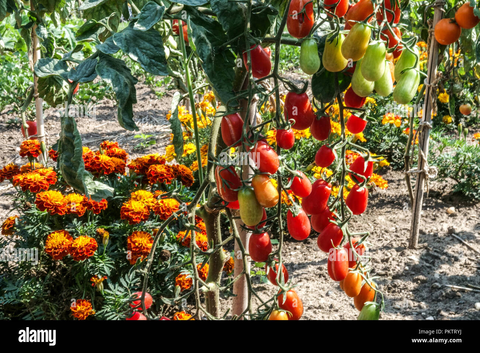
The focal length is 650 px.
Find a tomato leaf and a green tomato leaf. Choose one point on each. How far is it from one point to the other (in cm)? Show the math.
Tomato leaf: at (120, 87), depth ≈ 85.0 cm
Green tomato leaf: at (143, 48), depth ≈ 84.6 cm
Offset across the image ≈ 5.9 cm
Depth offset = 85.0 - 84.6 = 0.4 cm
Straight-line distance = sqrt(offset across the image^2 + depth offset^2) = sqrt(5.9^2 + 0.4^2) = 5.9 cm
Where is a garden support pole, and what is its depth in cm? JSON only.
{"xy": [425, 129], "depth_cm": 176.8}
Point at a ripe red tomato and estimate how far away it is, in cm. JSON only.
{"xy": [298, 110], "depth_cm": 87.7}
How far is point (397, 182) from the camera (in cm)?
229.5
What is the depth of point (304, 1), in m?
0.854
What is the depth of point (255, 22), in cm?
90.2
